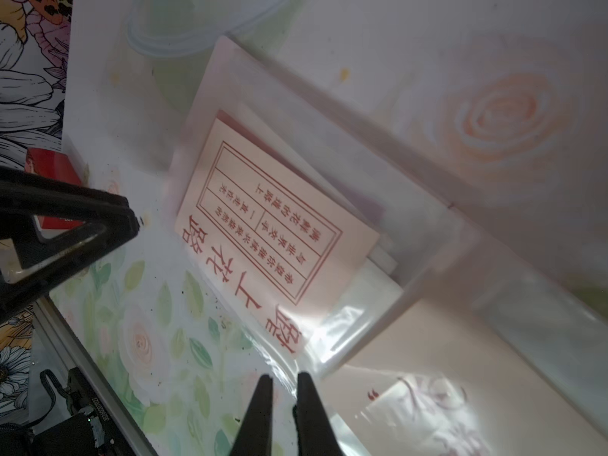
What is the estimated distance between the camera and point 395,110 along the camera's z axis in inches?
5.72

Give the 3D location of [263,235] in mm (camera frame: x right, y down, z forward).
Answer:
(-27, 5, 167)

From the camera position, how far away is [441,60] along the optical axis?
0.449ft

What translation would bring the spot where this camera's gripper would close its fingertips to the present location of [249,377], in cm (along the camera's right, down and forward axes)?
(-3.8, 6.2, 11.2)

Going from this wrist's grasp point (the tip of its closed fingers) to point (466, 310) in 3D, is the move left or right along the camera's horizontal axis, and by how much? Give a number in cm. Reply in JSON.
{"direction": "right", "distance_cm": 8.7}

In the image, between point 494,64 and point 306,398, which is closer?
point 306,398

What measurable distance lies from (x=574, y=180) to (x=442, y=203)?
0.155 feet

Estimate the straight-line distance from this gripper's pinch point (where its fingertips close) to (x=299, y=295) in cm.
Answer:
6.7

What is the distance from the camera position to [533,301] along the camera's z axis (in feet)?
0.40

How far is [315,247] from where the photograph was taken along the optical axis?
5.93 inches

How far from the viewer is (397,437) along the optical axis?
0.14 metres

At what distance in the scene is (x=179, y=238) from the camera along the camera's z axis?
23.9 centimetres

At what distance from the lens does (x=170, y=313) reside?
0.833 feet

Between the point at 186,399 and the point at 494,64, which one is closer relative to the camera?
the point at 494,64

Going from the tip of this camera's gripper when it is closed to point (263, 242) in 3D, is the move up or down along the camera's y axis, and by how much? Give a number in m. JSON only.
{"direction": "up", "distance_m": 0.045}

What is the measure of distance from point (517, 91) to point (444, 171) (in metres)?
0.04

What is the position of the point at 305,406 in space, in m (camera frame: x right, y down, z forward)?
(0.000, 0.049, 0.074)

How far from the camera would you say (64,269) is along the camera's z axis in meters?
0.12

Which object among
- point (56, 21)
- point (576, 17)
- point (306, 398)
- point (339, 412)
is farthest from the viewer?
point (56, 21)

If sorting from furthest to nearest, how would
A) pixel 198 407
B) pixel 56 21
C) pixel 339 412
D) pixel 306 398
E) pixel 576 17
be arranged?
pixel 56 21 > pixel 198 407 > pixel 339 412 > pixel 576 17 > pixel 306 398

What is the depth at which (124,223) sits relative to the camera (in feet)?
0.45

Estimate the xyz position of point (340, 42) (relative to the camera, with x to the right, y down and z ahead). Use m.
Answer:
(0.021, -0.103, 0.159)

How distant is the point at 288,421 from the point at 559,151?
217 mm

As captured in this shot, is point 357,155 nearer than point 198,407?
Yes

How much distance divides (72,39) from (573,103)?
0.53m

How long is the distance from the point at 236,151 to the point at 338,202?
83mm

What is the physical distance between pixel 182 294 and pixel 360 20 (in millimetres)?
247
